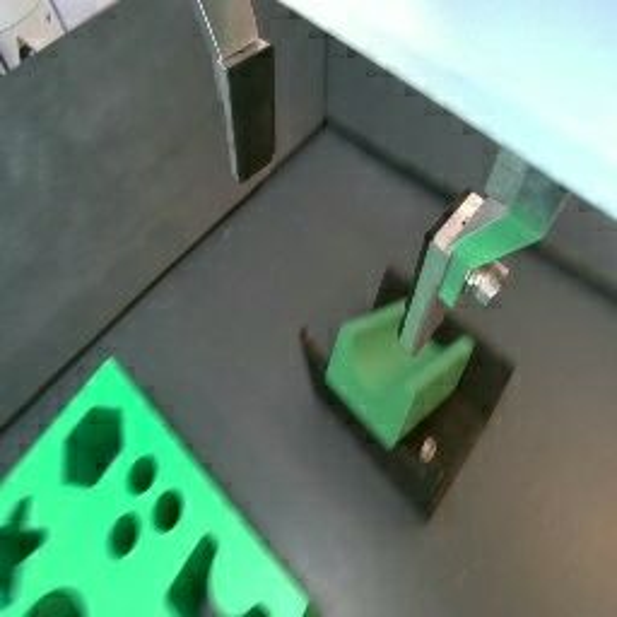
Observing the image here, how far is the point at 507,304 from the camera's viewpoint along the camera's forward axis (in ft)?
1.13

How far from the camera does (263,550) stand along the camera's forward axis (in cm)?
23.9

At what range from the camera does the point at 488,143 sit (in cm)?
38.1

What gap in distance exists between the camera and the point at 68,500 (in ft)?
0.91

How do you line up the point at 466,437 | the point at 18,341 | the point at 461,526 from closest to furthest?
the point at 461,526 → the point at 466,437 → the point at 18,341

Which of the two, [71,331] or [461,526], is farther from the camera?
[71,331]

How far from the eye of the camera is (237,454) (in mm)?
325

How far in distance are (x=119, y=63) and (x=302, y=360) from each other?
315 mm

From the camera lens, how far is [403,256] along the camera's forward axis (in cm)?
39.1

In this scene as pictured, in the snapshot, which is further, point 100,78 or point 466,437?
point 100,78

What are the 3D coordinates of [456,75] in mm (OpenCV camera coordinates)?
(29, -33, 69)

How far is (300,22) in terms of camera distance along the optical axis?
19.09 inches

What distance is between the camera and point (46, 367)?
15.25 inches

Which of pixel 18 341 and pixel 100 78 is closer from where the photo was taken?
pixel 18 341

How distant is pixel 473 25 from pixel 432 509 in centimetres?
25.1

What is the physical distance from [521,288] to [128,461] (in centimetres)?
35.7

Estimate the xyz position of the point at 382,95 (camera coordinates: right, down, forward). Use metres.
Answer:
(0.097, -0.195, 0.453)

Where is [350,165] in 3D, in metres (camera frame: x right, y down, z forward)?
(0.061, -0.136, 0.469)

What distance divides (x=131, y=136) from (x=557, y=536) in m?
0.47

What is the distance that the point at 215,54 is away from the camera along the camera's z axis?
0.477 feet

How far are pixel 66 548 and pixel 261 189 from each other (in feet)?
1.12

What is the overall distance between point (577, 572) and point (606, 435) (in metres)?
0.08

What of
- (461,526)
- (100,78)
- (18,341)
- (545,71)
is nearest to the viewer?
(545,71)
